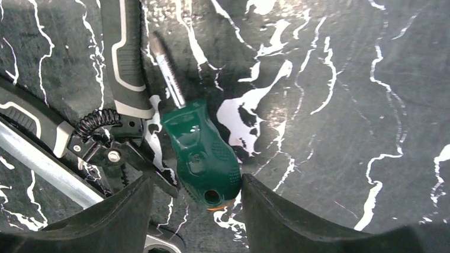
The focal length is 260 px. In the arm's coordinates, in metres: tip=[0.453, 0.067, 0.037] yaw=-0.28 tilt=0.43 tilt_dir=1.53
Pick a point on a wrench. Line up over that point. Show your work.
Wrench: at (18, 157)
Spot straight below the gripper: (196, 177)
Gap right in the image: about -0.118 m
Gap up in the image: about 0.001 m
Image right, in the arm's axes = (cos(yaw), sin(yaw)) = (cos(-0.28), sin(-0.28)) = (0.961, -0.276)
Image up, in the arm's axes = (-sin(yaw), cos(yaw)) = (0.276, 0.961)
Move = gap right * image right + gap up * image up = -0.118 * (0.961, -0.276) + 0.001 * (0.276, 0.961) = (-0.113, 0.034) m
Target = tip + move = (0.453, 0.067) + (-0.113, 0.034) = (0.340, 0.101) m
Length of the move = sqrt((-0.113)^2 + 0.034^2) = 0.118 m
Lined up before the move (within 0.02 m)? 0.118 >= 0.02, so no
